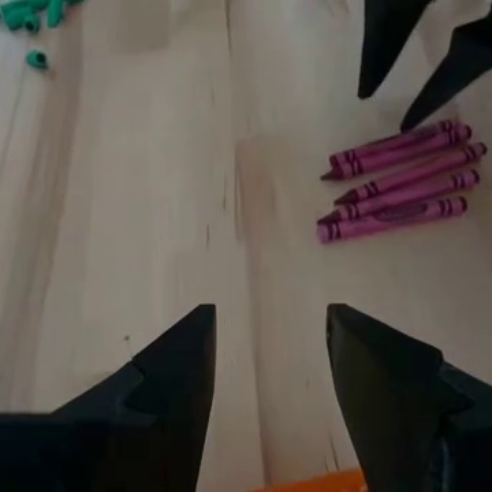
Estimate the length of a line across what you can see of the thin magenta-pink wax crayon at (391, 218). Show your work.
Actual size ≈ 8.1 cm
Opposite edges: (317, 234), (466, 203)
Apparent size = √((466 - 317)² + (234 - 203)²) = 152 px
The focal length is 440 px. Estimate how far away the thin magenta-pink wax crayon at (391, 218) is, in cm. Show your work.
Distance from the camera = focal length × actual size / apparent size = 440 × 8.1 / 152 = 23.4 cm
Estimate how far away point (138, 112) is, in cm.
30.8
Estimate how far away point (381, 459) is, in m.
0.077
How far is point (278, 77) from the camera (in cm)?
30.8
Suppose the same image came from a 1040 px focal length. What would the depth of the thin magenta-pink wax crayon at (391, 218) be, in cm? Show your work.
Distance from the camera = focal length × actual size / apparent size = 1040 × 8.1 / 152 = 55.4 cm
